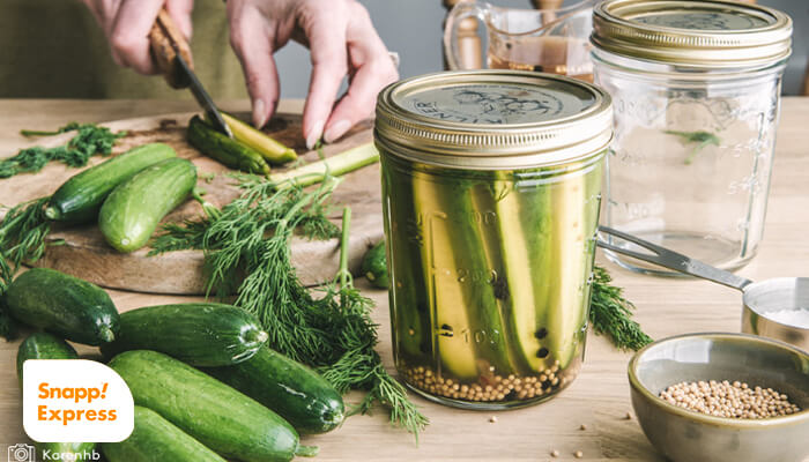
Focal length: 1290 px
Can I get the width of the jar of pickled cucumber located at (490, 230)?
The jar of pickled cucumber located at (490, 230): about 8.1 cm.

What size is the jar of pickled cucumber located at (490, 230) along its longest edge?
13.1 cm or so.

I'd like to know the width of the whole cucumber located at (191, 333).
That'd be about 2.5 cm.

